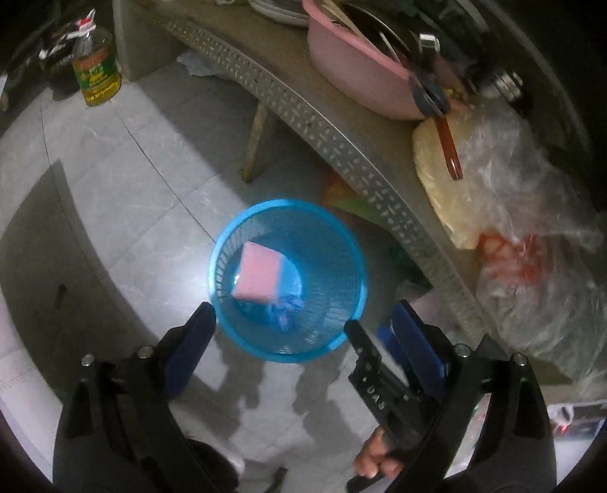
**Question:** How far apart are the spot at pixel (470, 277) and the spot at pixel (375, 143) in real space, point to point? Measure in meters. No need to be exact.
**Answer:** 0.23 metres

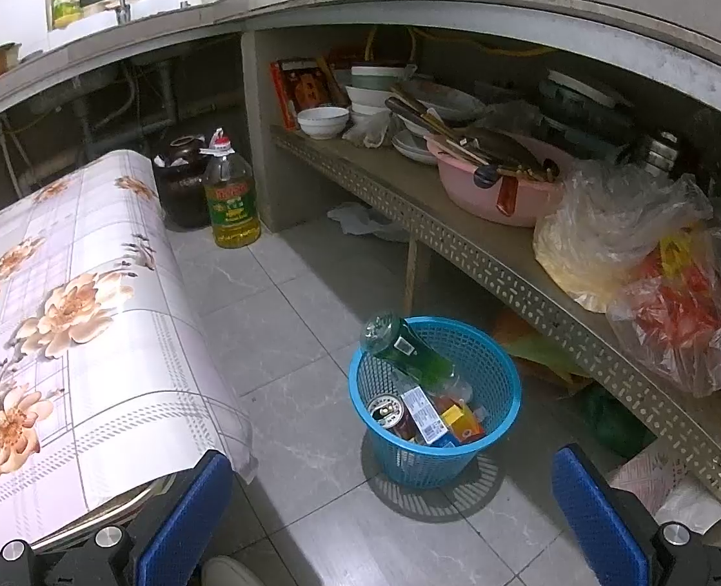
**Question:** How far apart are the spot at pixel (218, 221) and the spot at pixel (405, 239) in real space, point to point? Measure in meters. No need to be exact.
**Answer:** 0.59 metres

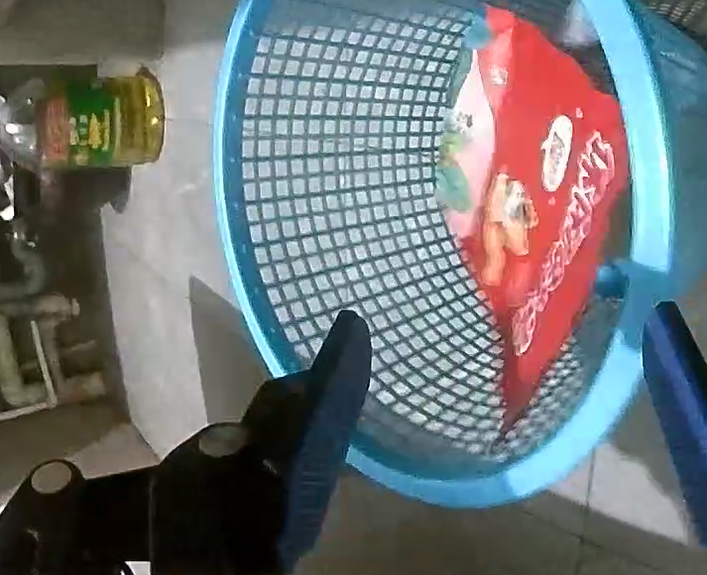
**Question:** How far apart are the spot at pixel (166, 303) and the spot at pixel (188, 240) in real space, point to point? Measure in meters. No need to be exact.
**Answer:** 0.22 metres

